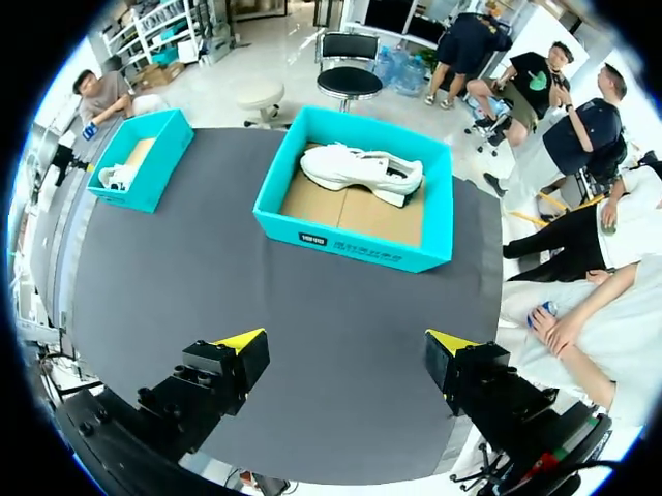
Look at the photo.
In this picture, how far from the camera is pixel (467, 156)? (in inches) 66.0 inches
In this picture, how far from the camera is the box near (356, 245)? (in inches) 15.9 inches
In this picture, how far from the camera is pixel (309, 71)? (in inches) 66.5 inches
In this picture, how far from the camera is pixel (284, 162)? (in inches) 16.7 inches
In this picture, how far from the camera is pixel (371, 103)? (in inches) 65.3 inches
In this picture, how far from the camera is pixel (216, 281)? (in inches) 17.2 inches
Which of the two, pixel (451, 111) or pixel (501, 278), is further from the camera? Pixel (451, 111)
